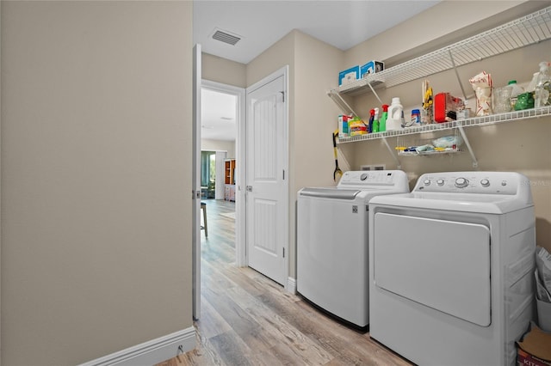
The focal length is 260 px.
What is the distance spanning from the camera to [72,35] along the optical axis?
48.8 inches

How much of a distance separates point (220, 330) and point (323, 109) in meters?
2.03

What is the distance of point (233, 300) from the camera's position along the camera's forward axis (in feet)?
7.31

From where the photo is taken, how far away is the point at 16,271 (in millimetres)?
1130

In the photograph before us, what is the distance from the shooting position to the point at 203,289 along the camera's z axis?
8.05 feet

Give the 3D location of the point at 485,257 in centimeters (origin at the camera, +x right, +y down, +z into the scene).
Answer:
(92, 33, 117)

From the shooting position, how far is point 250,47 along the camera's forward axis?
264 centimetres

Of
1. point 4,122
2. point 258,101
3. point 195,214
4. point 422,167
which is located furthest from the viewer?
point 258,101

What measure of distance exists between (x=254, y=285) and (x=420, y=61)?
2.33 m

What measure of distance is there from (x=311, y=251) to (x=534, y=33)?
196 centimetres

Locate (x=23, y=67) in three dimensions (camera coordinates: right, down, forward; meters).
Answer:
(-1.08, -0.50, 1.14)

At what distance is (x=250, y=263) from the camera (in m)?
3.02

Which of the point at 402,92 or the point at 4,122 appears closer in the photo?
the point at 4,122

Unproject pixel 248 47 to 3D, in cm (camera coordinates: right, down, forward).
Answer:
(-27, -135, 264)

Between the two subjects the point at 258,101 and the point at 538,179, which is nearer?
the point at 538,179

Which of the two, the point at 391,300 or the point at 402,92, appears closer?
the point at 391,300

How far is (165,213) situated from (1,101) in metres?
0.83

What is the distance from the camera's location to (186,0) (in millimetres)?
1552

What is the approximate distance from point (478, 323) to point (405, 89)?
1849 mm

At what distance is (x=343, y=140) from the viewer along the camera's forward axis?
2504 mm

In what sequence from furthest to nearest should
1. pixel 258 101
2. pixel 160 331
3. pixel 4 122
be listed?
pixel 258 101 → pixel 160 331 → pixel 4 122

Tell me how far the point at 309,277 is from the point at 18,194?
182cm

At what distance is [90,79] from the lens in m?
1.28
